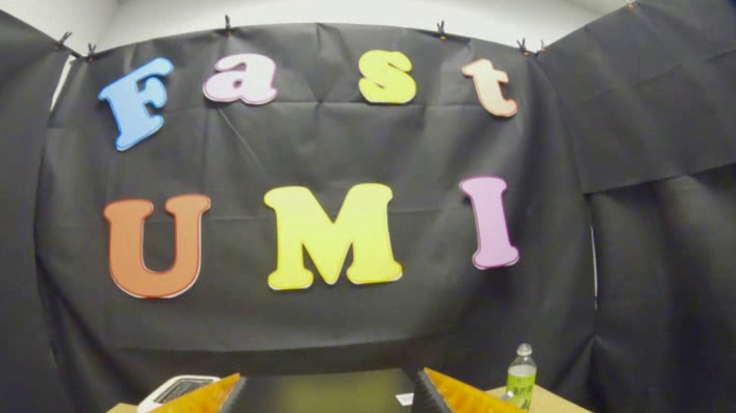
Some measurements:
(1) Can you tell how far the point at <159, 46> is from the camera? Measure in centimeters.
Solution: 98.6 cm from the camera.
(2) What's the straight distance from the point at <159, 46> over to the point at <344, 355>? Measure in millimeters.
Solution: approx 1371 mm
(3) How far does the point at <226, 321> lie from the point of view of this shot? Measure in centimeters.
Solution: About 72.2 cm.
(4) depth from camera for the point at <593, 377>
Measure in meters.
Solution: 0.824 m.
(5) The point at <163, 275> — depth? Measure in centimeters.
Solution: Maybe 73.0 cm.
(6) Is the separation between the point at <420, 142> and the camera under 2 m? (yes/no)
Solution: yes
